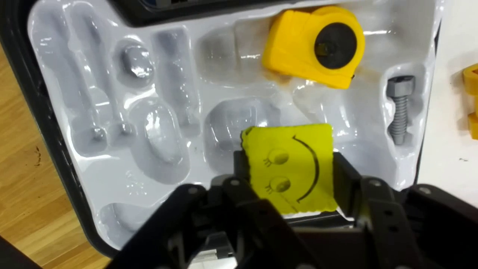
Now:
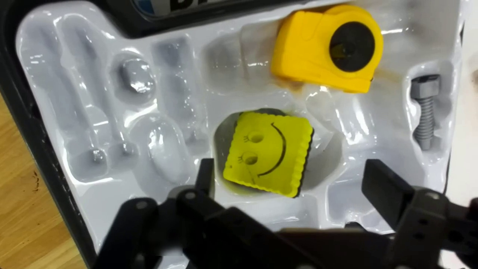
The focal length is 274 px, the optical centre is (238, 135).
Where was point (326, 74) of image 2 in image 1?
[311, 70]
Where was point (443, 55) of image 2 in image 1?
[418, 58]
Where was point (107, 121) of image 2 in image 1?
[108, 102]
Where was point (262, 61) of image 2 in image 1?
[255, 54]
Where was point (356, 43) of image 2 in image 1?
[339, 43]
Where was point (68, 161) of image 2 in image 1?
[71, 137]
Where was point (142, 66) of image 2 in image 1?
[143, 53]
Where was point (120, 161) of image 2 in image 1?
[118, 139]
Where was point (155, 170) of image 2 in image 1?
[150, 150]
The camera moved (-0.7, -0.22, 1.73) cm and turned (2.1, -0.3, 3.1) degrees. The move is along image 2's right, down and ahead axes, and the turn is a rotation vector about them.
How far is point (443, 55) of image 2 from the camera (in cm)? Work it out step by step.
Match in image 1: (418, 58)
Lens distortion: small
Corrected for the turn = (418, 58) rotated by (-2.1, 0.3, -3.1) degrees = (414, 59)
Disparity in x = 414 − 443 = -29 px
Pixels from centre = 414 − 238 = 176 px
Depth = (focal length × move right − pixels from centre × move ahead) ÷ disparity = (274 × (-0.7) − 176 × 1.73) ÷ (-29) = (-191.8 − 304.48) ÷ (-29) = -496.28 ÷ (-29) = 17.1 cm
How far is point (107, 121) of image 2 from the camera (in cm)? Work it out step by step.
Match in image 1: (108, 102)
Lens distortion: small
Corrected for the turn = (108, 102) rotated by (-2.1, 0.3, -3.1) degrees = (109, 119)
Disparity in x = 109 − 107 = 2 px, too small to triangulate
Depth ≈ 17.6 cm
